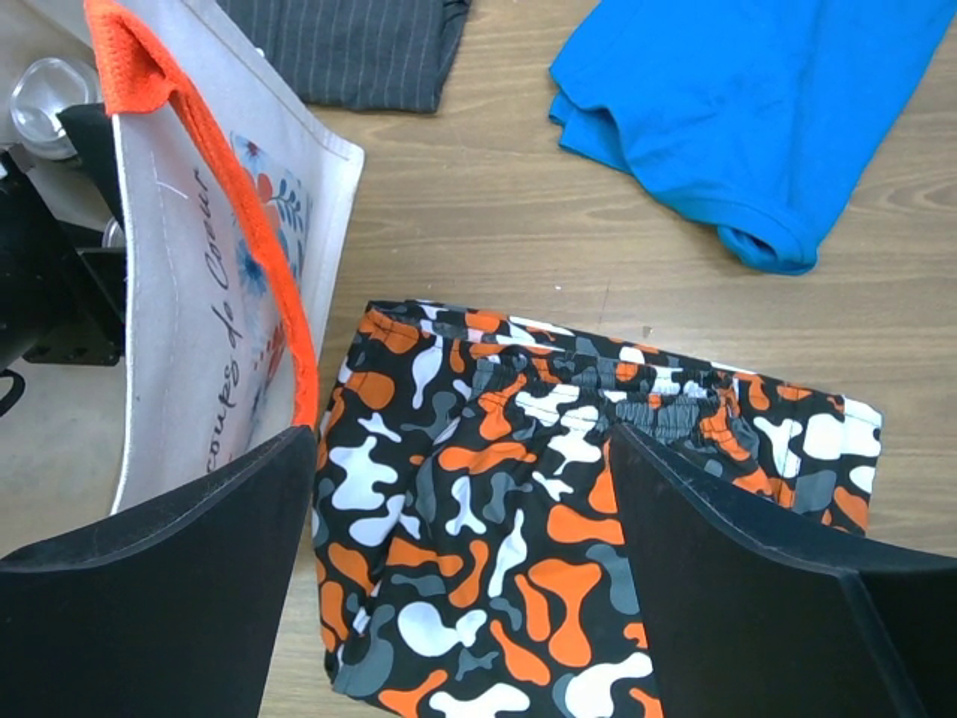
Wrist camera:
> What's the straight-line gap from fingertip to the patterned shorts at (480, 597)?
Roughly 258 mm.
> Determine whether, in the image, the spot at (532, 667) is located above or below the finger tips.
Below.
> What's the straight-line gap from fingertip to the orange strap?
Roughly 162 mm.
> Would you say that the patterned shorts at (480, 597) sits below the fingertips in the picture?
Yes.
